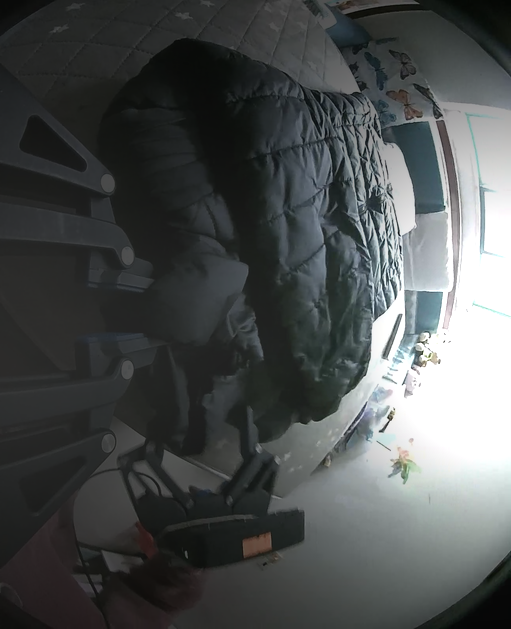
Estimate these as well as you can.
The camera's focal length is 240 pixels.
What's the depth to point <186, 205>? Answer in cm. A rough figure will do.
around 15 cm

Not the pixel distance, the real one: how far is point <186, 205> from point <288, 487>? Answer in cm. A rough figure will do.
around 60 cm

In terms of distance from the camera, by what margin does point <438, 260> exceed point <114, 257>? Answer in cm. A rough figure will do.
around 113 cm

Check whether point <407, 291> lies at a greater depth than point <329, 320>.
yes

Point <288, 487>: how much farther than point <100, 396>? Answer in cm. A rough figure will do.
around 40 cm

